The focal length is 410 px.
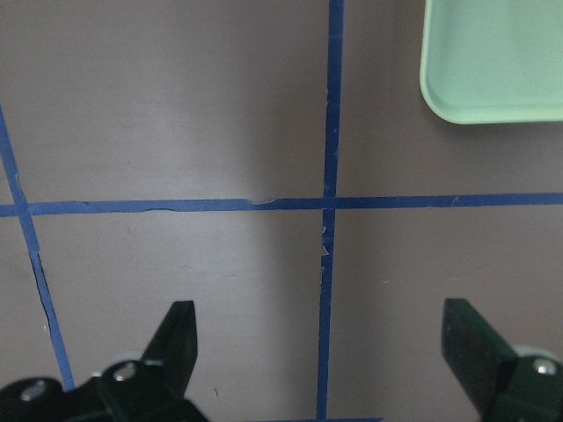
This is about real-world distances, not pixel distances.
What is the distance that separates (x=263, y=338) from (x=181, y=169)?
16.8 centimetres

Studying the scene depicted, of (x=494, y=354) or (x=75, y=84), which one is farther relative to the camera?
(x=75, y=84)

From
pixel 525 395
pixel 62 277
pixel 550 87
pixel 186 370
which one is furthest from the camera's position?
pixel 62 277

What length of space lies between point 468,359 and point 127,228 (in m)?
0.275

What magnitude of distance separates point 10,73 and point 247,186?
7.15 inches

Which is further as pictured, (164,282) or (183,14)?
(164,282)

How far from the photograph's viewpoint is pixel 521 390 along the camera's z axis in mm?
89

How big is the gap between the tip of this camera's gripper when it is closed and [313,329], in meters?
0.220

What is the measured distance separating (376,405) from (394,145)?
0.855 feet

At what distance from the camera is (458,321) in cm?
13.0

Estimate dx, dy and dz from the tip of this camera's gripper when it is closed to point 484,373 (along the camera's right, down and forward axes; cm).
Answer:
(4.2, 0.6, -4.6)

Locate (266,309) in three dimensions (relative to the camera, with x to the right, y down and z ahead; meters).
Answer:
(-0.019, 0.088, 0.359)

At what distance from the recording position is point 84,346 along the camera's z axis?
369 millimetres

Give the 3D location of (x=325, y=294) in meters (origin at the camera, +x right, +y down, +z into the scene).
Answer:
(0.032, 0.074, 0.355)

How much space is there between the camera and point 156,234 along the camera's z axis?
33.0 centimetres

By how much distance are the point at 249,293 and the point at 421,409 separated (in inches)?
8.53

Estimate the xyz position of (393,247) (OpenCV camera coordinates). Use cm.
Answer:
(8.7, 3.1, 34.0)

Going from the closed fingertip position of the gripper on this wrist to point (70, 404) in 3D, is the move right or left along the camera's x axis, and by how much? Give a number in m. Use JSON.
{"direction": "left", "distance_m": 0.062}

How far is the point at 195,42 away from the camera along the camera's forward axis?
0.915ft

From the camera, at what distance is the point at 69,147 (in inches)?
11.93

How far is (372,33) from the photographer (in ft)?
0.917

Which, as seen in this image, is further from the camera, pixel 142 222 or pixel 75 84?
pixel 142 222

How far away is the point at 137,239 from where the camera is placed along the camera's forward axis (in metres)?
0.331

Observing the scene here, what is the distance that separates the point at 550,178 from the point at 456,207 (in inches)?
2.93

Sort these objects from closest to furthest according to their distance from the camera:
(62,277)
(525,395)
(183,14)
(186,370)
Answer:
1. (525,395)
2. (186,370)
3. (183,14)
4. (62,277)

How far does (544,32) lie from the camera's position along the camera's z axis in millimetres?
281

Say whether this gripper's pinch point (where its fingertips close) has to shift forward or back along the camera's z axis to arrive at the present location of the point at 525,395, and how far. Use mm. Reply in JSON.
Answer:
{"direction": "back", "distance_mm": 71}
